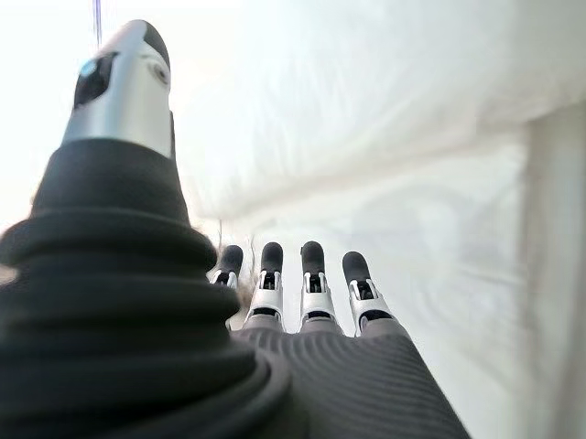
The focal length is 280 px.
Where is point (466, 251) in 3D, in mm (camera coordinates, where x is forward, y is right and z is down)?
(274, 180, 47)

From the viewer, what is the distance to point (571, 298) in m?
0.238

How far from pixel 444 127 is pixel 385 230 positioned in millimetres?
131

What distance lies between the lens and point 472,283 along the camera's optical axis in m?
0.269

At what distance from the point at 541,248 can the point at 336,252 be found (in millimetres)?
240

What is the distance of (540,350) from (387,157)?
0.223 metres

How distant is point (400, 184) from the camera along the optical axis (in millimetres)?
338

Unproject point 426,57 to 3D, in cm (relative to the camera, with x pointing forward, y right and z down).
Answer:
(30.6, 15.9, -15.0)

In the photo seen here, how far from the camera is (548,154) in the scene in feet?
0.779

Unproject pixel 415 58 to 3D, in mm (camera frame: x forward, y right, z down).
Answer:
(317, 153, -155)

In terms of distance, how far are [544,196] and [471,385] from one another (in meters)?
0.182

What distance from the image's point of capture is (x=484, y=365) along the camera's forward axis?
263mm

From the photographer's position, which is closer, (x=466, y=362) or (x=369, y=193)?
(x=466, y=362)

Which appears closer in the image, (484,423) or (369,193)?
(484,423)

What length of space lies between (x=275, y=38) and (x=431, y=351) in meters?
0.456

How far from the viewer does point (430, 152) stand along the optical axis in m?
0.304

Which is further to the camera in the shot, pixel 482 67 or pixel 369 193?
pixel 369 193

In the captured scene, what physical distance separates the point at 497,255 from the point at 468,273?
0.030 meters

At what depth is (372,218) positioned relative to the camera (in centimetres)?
37.8

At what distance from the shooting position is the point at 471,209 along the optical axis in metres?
0.270

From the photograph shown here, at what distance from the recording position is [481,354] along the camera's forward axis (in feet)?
0.869
